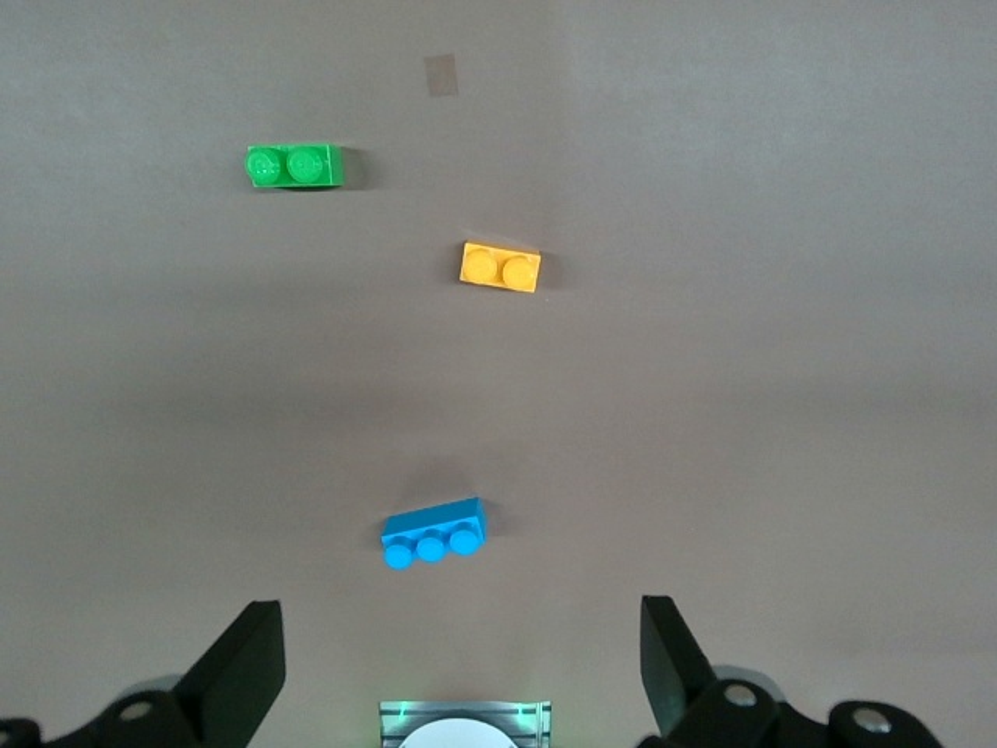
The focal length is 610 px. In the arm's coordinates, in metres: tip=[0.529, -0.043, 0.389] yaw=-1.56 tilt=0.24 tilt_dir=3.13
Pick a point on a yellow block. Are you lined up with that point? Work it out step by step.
Yellow block: at (489, 265)
Where the gripper would land: (493, 306)
Gap right in the image ≈ -0.001 m
Gap up in the image ≈ 0.042 m
Image right, in the arm's axes = (cos(yaw), sin(yaw)) = (cos(-1.56), sin(-1.56)) = (0.011, -1.000)
Image up, in the arm's axes = (-sin(yaw), cos(yaw)) = (1.000, 0.011)
Move = gap right × image right + gap up × image up = -0.001 × (0.011, -1.000) + 0.042 × (1.000, 0.011) = (0.042, 0.001) m
Goal = tip + move = (0.529, -0.043) + (0.042, 0.001) = (0.571, -0.042) m
Distance to move = √(0.042² + 0.001²) = 0.042 m
Lined up (within 0.02 m)? 0.042 ≥ 0.02, so no
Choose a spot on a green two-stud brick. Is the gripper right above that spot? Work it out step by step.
Green two-stud brick: at (285, 164)
Where the gripper would land: (493, 306)
Gap right in the image ≈ -0.155 m
Gap up in the image ≈ 0.122 m
Image right, in the arm's axes = (cos(yaw), sin(yaw)) = (cos(-1.56), sin(-1.56)) = (0.011, -1.000)
Image up, in the arm's axes = (-sin(yaw), cos(yaw)) = (1.000, 0.011)
Move = gap right × image right + gap up × image up = -0.155 × (0.011, -1.000) + 0.122 × (1.000, 0.011) = (0.120, 0.156) m
Goal = tip + move = (0.529, -0.043) + (0.120, 0.156) = (0.649, 0.113) m
Distance to move = √(0.120² + 0.156²) = 0.197 m
Lined up (within 0.02 m)? 0.197 ≥ 0.02, so no
